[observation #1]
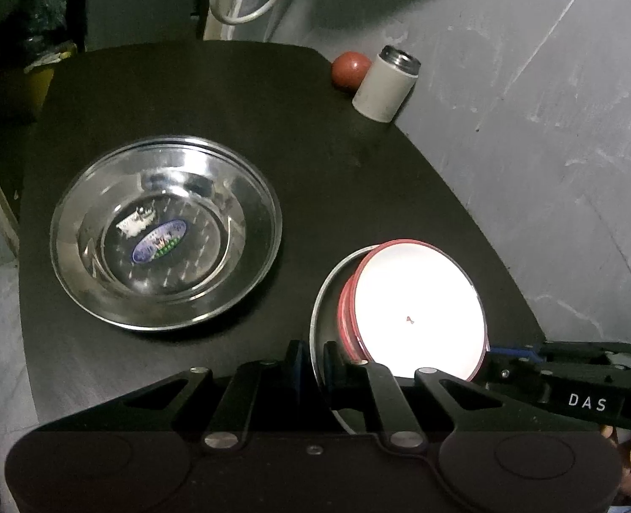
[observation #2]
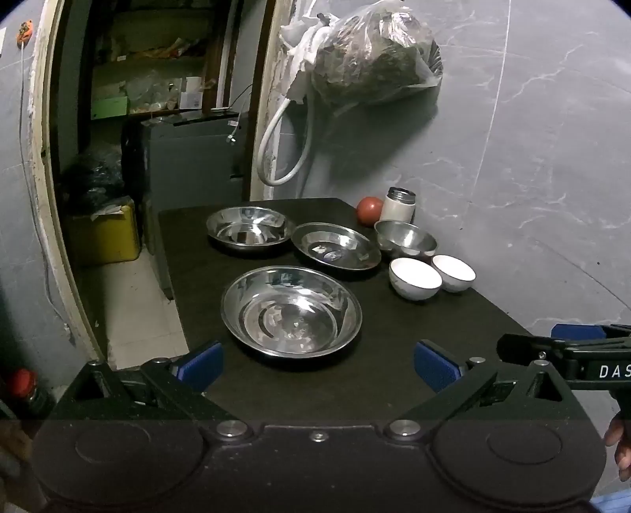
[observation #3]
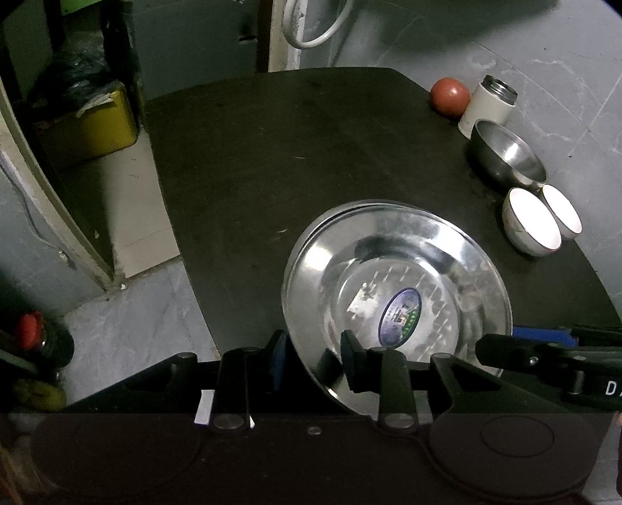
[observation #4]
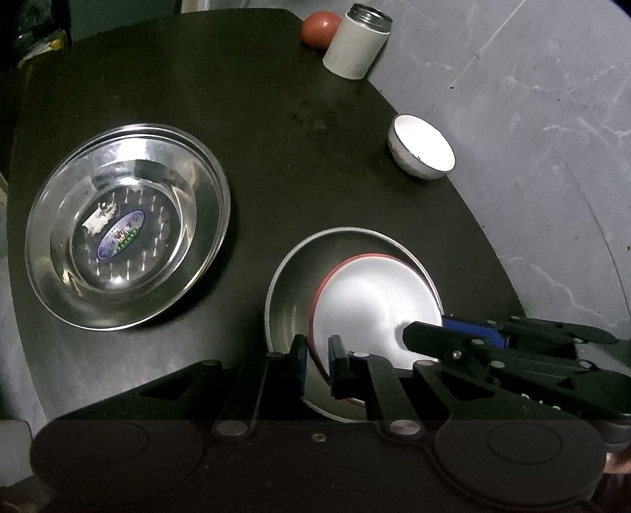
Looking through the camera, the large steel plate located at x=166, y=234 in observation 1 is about 204 millimeters away.
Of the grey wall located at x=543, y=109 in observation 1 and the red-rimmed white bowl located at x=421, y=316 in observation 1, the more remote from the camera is the grey wall.
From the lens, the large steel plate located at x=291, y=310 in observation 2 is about 360 millimeters away.
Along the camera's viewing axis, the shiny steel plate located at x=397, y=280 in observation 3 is 192 millimeters out.
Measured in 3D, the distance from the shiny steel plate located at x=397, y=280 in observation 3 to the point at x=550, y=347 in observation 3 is 112 millimeters.
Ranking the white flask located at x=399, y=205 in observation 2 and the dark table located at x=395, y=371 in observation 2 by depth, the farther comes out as the white flask.
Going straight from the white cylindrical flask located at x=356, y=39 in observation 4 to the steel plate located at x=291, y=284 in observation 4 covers 335 millimeters.
